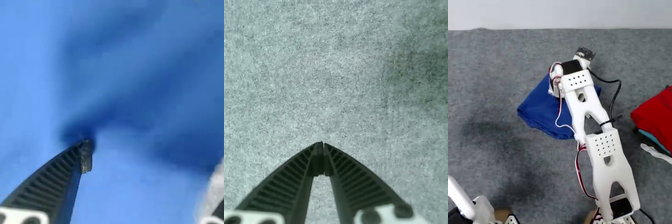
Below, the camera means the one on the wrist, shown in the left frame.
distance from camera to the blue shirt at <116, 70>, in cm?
12.7 cm
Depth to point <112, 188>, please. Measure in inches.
6.2 in
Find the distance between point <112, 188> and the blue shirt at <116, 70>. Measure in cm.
8.7 cm
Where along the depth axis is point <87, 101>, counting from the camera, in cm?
13.5 cm
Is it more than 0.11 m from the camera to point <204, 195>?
Yes
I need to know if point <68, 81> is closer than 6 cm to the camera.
No
